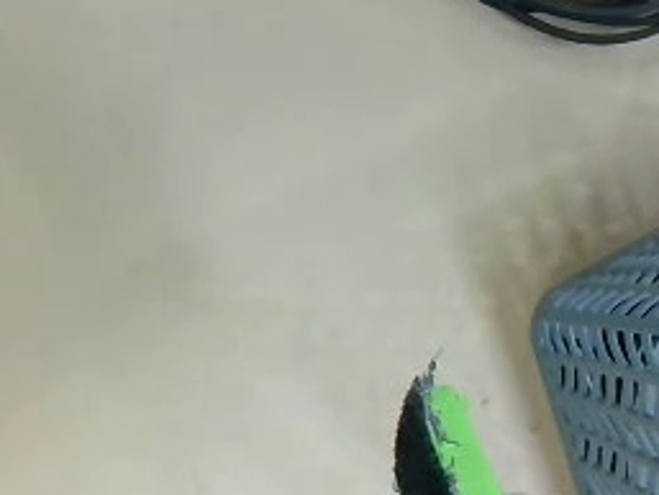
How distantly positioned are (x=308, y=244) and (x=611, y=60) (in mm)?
158

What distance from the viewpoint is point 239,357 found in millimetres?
355

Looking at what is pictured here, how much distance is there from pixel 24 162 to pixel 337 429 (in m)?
0.160

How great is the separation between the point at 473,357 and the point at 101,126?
0.175 meters

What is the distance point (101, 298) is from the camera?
1.123 ft

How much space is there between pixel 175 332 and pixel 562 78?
0.633 ft

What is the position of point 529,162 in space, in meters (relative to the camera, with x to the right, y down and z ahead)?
(0.084, -0.034, 0.382)

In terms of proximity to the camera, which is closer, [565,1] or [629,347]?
[629,347]

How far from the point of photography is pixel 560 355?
0.357 metres

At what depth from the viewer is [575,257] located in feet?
1.274

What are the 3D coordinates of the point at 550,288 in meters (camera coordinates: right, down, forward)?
(0.093, 0.018, 0.385)

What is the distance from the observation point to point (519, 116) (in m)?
0.381

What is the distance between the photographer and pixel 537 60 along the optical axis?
383 millimetres

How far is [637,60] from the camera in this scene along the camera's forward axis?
394 millimetres

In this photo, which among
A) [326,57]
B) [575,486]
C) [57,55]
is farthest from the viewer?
[575,486]

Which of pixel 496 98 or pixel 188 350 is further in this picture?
pixel 496 98

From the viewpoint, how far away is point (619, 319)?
0.305 metres

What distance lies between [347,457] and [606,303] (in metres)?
0.118

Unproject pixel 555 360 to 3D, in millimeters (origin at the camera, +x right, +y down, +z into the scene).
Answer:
(91, 46, 365)

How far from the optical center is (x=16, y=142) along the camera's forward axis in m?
0.333

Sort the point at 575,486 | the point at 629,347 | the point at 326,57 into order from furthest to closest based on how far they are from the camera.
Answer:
the point at 575,486
the point at 326,57
the point at 629,347

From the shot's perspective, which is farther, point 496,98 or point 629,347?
point 496,98
